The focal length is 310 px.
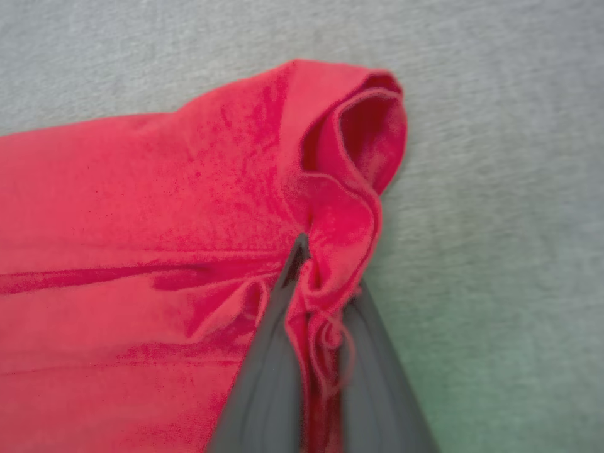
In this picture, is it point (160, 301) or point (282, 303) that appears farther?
point (160, 301)

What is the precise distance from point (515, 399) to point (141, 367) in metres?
0.12

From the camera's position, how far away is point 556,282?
8.6cm

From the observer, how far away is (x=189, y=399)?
0.320 ft

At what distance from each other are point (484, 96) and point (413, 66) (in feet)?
0.09

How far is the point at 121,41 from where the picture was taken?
13.5 centimetres

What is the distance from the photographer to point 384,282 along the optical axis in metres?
0.10

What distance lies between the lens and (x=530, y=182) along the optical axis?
0.298ft

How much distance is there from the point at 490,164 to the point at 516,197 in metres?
0.01

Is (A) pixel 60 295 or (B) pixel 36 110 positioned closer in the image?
(A) pixel 60 295

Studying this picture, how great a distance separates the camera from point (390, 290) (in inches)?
3.75

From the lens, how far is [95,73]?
0.13 metres

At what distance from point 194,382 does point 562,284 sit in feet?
0.38

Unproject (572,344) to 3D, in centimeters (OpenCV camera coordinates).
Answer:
(7.8, 3.4, 8.3)

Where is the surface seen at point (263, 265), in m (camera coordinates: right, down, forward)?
(-0.012, 0.012, 0.098)

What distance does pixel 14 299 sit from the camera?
0.12 meters

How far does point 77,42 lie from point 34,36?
32mm

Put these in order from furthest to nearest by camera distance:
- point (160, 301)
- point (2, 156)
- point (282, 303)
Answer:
point (2, 156), point (160, 301), point (282, 303)

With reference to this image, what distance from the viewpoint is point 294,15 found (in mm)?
118

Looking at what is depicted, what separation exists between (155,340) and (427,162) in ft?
0.34

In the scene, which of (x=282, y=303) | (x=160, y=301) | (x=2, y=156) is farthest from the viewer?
(x=2, y=156)

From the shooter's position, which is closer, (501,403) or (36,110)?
(501,403)

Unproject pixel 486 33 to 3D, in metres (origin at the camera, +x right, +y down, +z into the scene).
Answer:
(0.064, -0.067, 0.101)
